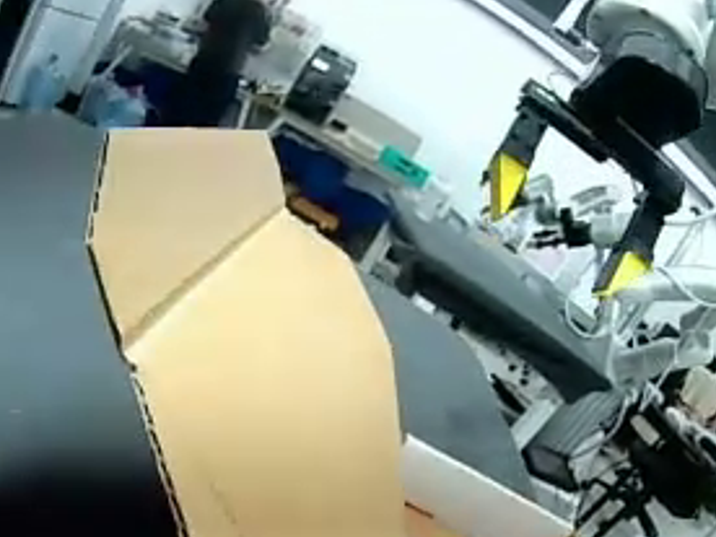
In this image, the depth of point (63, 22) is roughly 11 feet.
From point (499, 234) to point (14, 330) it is 15 feet.
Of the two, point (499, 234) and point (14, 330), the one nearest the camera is point (14, 330).
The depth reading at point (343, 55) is 14 feet.
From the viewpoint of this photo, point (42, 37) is 11 feet away.
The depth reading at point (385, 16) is 15 feet.
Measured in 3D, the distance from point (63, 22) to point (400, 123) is 10 feet.
